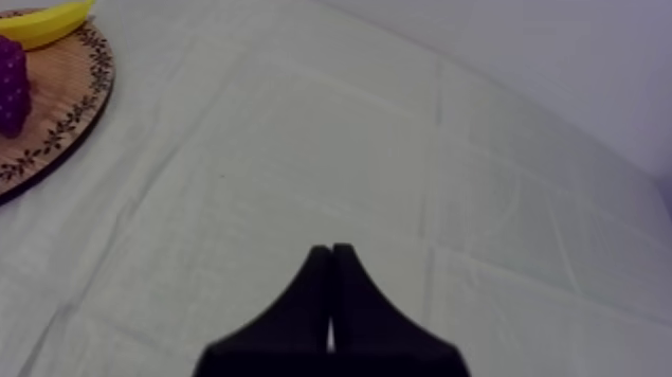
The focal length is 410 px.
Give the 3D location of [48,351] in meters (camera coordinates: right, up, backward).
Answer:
(-0.193, -0.108, -0.209)

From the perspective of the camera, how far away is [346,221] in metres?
0.337

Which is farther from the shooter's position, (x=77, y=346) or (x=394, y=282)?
(x=394, y=282)

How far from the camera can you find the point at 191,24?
49.0 cm

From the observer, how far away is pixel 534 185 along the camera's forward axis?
1.475ft

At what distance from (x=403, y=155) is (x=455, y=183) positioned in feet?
0.200

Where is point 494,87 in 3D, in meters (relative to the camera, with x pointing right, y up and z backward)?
(0.244, 0.157, -0.589)

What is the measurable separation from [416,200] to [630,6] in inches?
18.64

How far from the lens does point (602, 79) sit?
21.37 inches

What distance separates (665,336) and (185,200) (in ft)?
1.719

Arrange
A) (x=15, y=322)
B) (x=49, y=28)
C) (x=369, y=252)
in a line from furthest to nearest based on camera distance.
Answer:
(x=49, y=28) → (x=369, y=252) → (x=15, y=322)

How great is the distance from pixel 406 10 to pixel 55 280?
563 mm

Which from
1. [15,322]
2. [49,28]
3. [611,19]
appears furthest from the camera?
[611,19]

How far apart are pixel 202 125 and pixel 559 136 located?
501 millimetres

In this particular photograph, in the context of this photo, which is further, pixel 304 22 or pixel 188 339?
pixel 304 22

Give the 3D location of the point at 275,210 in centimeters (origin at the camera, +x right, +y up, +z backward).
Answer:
(-4.9, -1.7, -33.0)

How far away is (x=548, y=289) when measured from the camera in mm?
343

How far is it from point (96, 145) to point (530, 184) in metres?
0.466

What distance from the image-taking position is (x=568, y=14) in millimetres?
501

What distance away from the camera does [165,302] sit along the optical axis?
0.255 metres

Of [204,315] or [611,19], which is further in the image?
[611,19]

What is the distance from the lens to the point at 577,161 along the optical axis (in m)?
0.530

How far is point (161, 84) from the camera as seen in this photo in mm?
403
